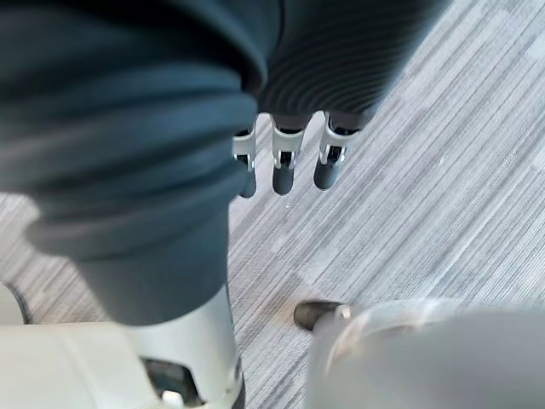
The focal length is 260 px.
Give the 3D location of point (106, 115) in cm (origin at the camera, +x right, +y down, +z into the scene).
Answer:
(-2.6, -1.6, 4.2)

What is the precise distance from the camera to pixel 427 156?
0.560 meters

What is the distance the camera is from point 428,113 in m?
0.581

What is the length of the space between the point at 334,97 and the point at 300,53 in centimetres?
2.4

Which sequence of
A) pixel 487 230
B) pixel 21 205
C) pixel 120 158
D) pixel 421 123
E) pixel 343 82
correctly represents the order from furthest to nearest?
pixel 21 205 → pixel 421 123 → pixel 487 230 → pixel 343 82 → pixel 120 158

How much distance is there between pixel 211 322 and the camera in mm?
71

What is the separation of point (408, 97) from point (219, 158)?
694 mm

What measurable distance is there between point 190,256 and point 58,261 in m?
0.992

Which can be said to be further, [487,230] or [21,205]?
[21,205]

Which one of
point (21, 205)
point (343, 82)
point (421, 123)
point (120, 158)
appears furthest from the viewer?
point (21, 205)

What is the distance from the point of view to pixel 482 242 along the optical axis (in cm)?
49.7

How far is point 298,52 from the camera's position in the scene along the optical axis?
61 millimetres

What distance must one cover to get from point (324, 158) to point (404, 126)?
0.532 meters

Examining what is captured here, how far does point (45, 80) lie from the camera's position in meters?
0.038

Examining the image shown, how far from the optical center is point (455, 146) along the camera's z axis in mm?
549

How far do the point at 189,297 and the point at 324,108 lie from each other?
74mm

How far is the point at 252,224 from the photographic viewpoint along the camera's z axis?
635 mm

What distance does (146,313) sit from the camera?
0.060 metres

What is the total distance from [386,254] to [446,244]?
0.114 metres

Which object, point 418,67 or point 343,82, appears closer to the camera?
point 343,82

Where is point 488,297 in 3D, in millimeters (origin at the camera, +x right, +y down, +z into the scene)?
(411, 153, 475)

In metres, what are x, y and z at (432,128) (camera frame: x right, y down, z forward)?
(0.368, -0.193, 0.571)

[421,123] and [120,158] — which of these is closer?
[120,158]
